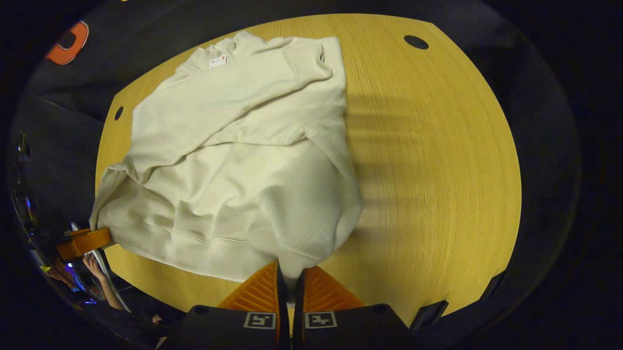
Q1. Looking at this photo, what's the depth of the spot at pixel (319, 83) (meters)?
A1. 0.262 m

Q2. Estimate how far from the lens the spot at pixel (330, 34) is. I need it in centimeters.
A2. 29.2 cm

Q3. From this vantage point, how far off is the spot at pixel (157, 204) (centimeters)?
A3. 24.9 cm

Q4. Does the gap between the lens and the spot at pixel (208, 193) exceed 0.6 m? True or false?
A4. False

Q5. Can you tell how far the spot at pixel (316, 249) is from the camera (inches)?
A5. 5.3 in

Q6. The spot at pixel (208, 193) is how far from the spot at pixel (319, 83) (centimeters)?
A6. 25.1 cm

